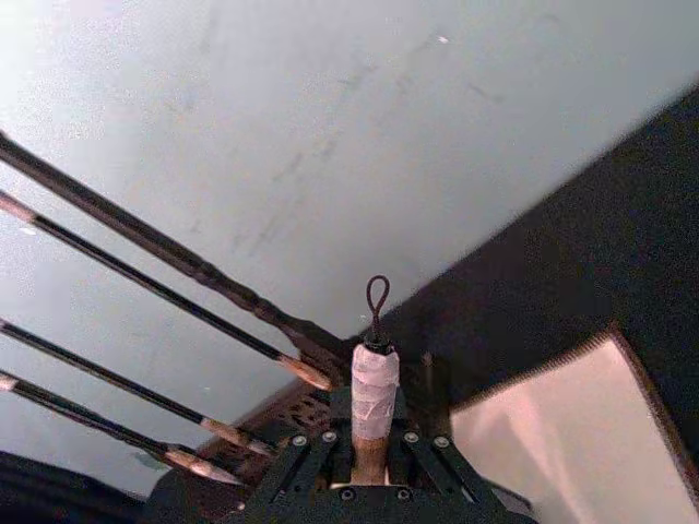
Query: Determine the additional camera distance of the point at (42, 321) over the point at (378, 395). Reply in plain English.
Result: Depth-wise, the point at (42, 321) exceeds the point at (378, 395) by 43.1 cm.
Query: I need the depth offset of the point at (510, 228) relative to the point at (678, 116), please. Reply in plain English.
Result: From the camera, the point at (510, 228) is more distant than the point at (678, 116) by 8.4 cm.
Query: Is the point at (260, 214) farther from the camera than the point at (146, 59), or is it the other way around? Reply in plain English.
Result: Of the point at (260, 214) and the point at (146, 59), the more remote from the camera is the point at (260, 214).
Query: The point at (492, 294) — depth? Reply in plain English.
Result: The z-distance from the camera to the point at (492, 294) is 34.9 cm.
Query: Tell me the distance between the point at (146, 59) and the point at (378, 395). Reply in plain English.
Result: Measured point to point, the point at (146, 59) and the point at (378, 395) are 31.9 cm apart.
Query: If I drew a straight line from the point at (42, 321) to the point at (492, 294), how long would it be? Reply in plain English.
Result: The 3D distance between the point at (42, 321) and the point at (492, 294) comes to 56.9 cm.
